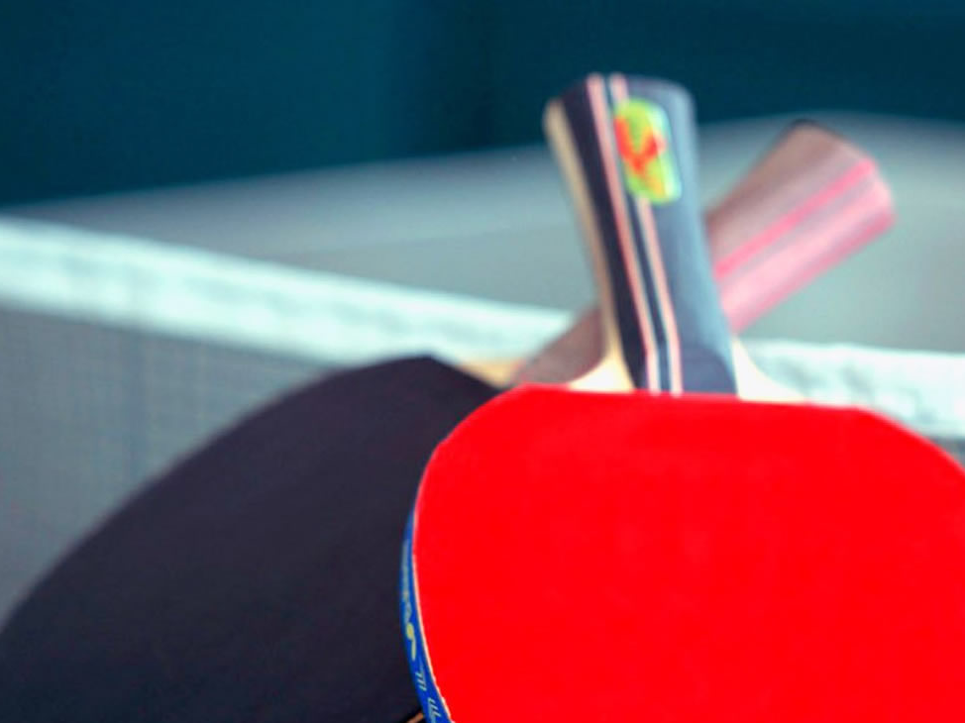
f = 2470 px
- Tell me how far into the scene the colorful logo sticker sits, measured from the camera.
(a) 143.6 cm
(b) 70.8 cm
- b
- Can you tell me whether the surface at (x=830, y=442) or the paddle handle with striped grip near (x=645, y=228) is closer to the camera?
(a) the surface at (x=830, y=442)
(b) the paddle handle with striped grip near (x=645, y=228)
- a
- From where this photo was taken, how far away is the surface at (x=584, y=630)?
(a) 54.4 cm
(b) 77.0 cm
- a
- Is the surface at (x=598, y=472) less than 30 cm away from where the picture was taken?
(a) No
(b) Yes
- a
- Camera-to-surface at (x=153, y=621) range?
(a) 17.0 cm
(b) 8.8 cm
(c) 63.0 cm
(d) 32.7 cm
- c
